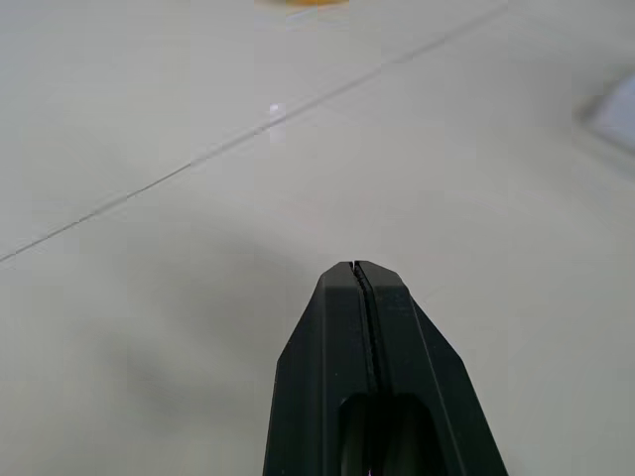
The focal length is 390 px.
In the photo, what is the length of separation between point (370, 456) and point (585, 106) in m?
0.280

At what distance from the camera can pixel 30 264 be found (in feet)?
0.577

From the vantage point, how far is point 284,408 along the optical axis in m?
0.060

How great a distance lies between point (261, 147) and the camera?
0.752 feet

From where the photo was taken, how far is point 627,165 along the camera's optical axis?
0.220 metres

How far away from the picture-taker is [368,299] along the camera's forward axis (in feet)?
0.238

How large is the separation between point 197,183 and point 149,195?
25 millimetres

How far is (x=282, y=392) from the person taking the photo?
6.2 cm

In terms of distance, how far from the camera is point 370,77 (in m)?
0.273

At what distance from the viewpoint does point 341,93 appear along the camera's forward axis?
0.859 feet

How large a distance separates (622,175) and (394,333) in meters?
0.224

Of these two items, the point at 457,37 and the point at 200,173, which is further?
the point at 457,37

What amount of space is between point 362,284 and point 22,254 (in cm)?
17.8

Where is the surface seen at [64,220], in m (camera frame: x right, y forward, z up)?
(-0.125, 0.192, 0.009)

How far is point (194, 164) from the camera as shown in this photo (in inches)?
8.63

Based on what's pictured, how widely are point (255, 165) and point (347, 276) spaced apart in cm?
15.2

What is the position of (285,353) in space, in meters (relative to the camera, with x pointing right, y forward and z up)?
(-0.006, 0.069, -0.020)

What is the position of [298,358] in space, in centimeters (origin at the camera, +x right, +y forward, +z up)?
(-0.3, 6.6, -2.0)
